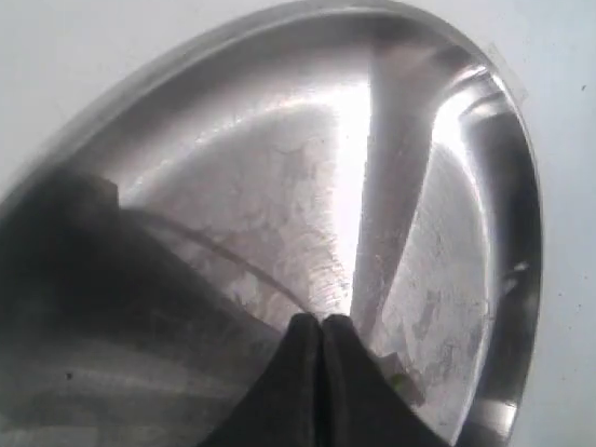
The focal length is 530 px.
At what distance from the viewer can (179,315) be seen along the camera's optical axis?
0.419 feet

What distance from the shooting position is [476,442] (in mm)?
250

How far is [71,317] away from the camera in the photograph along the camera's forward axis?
110 mm

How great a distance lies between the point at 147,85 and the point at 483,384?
0.686ft

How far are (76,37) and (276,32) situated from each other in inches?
1.88

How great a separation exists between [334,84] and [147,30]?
0.185ft

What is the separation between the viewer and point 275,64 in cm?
13.2

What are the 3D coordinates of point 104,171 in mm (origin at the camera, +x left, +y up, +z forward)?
(39, 11, 108)

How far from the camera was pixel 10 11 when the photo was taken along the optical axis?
0.094 metres

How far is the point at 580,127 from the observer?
28.0 centimetres

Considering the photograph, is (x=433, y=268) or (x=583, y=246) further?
(x=583, y=246)

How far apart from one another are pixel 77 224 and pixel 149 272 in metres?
0.020

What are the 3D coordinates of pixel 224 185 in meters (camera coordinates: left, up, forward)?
(0.018, 0.009, 0.129)

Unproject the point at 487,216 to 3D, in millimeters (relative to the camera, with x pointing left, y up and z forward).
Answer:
(-80, 3, 222)

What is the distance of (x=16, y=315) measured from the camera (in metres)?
0.102

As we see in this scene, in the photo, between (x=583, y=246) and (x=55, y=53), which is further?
(x=583, y=246)

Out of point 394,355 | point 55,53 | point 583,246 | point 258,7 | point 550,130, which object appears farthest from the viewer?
point 583,246

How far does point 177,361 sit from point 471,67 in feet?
0.444

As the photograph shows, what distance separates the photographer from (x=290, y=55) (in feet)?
0.441

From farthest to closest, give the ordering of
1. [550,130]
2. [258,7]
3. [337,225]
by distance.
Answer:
[550,130] → [337,225] → [258,7]

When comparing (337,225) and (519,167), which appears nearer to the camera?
(337,225)

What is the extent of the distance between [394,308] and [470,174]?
0.202 ft

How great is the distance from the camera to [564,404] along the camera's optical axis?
1.177ft
